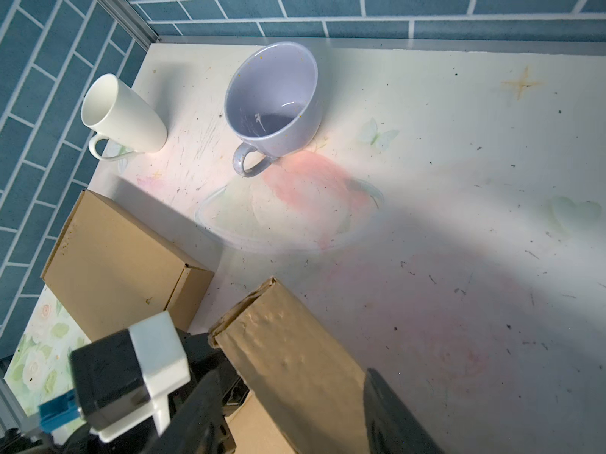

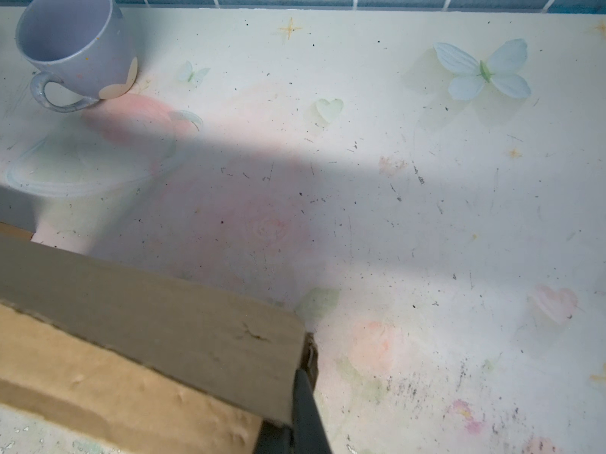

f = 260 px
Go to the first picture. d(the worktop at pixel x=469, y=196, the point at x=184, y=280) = 13.0in.
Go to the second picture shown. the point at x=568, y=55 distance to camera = 13.1in.
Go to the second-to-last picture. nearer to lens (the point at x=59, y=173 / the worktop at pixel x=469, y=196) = The worktop at pixel x=469, y=196.
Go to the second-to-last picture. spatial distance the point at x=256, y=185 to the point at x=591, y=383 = 14.8in.
